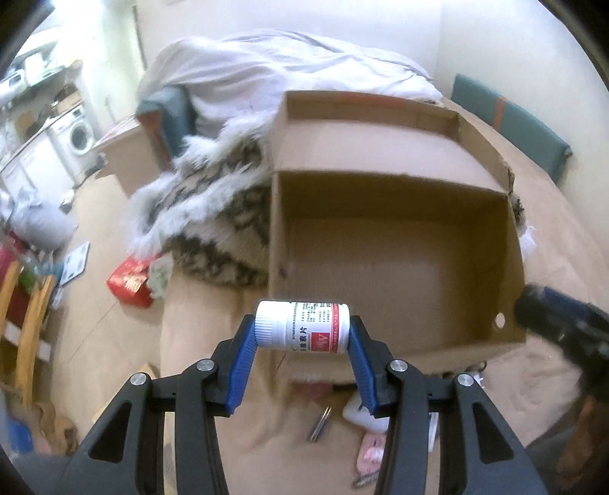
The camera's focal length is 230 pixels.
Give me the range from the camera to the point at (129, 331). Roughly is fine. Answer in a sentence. The point at (129, 331) sits 28in from the camera.
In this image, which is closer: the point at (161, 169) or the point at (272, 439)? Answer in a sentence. Weighing the point at (161, 169) against the point at (272, 439) for camera distance, the nearer is the point at (272, 439).
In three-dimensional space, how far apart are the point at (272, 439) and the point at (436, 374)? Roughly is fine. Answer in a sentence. The segment joining the point at (272, 439) and the point at (436, 374) has a length of 7in.
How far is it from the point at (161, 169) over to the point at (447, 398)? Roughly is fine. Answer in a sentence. Going straight from the point at (161, 169) to the point at (447, 398) covers 24in.
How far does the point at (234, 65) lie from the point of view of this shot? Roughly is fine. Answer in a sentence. In this image, the depth of the point at (234, 65) is roughly 15in.
